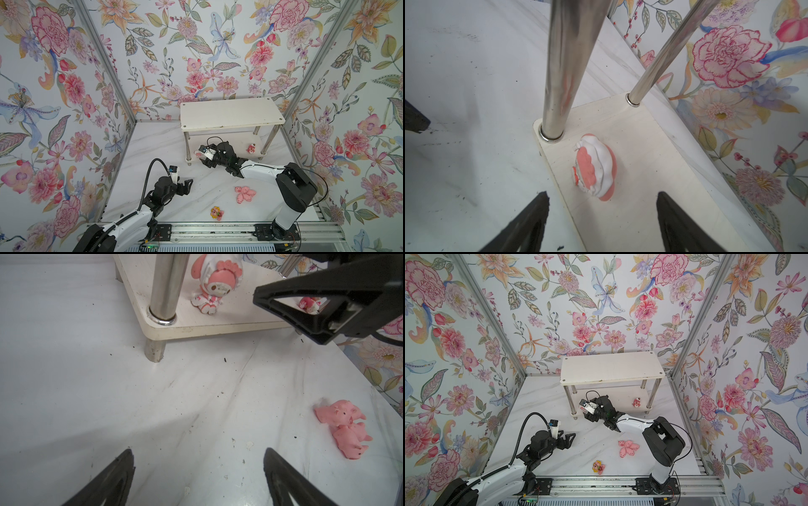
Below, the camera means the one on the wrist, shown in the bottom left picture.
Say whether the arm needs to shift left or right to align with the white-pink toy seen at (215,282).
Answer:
That's right.
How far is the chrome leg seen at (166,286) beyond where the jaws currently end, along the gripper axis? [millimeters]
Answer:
73 millimeters along the approach axis.
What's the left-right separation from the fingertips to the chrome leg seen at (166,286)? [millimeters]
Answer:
Maybe 26 millimeters to the left.
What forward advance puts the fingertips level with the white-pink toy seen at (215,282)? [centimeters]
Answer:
Approximately 11 centimeters.
